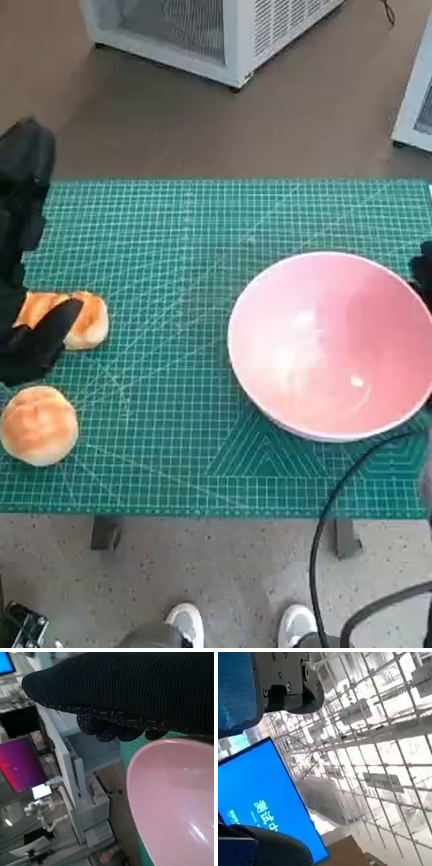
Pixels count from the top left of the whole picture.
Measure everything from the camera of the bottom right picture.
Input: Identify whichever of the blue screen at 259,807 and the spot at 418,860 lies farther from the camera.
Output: the spot at 418,860
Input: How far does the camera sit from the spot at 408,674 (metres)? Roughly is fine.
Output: around 3.64 metres
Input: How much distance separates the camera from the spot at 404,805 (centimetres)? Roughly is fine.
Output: around 450 centimetres
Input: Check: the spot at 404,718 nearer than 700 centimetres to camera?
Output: yes
